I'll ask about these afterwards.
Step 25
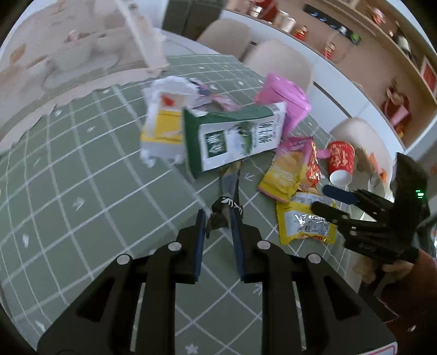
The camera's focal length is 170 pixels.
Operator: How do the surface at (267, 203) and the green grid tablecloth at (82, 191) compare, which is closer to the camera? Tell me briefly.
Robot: The green grid tablecloth at (82, 191) is closest.
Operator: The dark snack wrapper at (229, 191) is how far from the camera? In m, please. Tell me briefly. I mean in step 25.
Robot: About 0.199 m.
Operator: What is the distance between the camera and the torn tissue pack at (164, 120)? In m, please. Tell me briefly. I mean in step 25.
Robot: Approximately 0.191 m.
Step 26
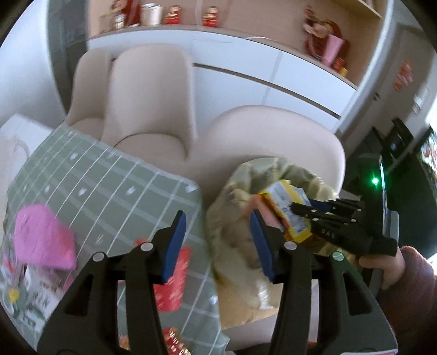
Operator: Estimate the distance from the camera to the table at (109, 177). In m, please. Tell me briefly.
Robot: Its depth is about 0.264 m.
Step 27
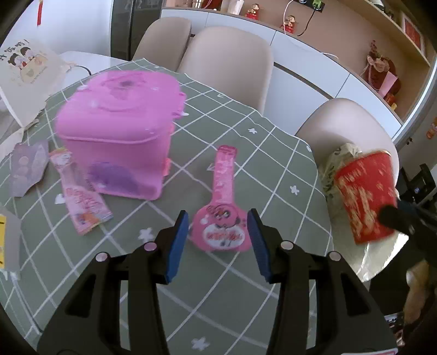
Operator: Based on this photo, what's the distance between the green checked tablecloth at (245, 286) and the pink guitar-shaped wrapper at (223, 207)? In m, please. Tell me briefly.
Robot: That's roughly 0.074 m.
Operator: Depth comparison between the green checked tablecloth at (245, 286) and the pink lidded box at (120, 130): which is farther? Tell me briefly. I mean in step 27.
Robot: The more distant is the green checked tablecloth.
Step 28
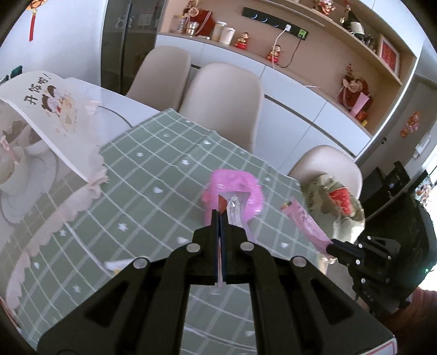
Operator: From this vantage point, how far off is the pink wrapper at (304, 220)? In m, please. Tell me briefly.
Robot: Around 0.185 m.
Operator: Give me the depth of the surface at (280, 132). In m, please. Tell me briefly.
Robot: I'd estimate 1.029 m.
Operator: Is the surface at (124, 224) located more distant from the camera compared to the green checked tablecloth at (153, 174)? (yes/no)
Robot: no
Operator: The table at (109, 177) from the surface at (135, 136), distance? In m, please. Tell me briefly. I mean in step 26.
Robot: ~0.625 m
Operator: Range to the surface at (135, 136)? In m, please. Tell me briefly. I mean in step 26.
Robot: Roughly 0.804 m from the viewpoint.
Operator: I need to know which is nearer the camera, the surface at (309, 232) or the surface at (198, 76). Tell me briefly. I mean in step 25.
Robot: The surface at (309, 232), I think.
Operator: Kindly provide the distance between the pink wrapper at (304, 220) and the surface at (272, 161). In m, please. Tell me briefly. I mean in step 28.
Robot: The distance is about 1.064 m.
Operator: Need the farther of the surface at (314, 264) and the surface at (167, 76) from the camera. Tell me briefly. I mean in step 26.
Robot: That would be the surface at (167, 76).
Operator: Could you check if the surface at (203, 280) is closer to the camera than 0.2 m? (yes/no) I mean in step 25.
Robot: yes
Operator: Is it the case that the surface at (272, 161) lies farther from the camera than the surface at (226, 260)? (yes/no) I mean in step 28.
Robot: yes
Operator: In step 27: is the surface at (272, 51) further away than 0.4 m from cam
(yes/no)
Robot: yes
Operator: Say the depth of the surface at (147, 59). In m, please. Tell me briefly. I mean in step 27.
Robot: About 0.760 m from the camera.
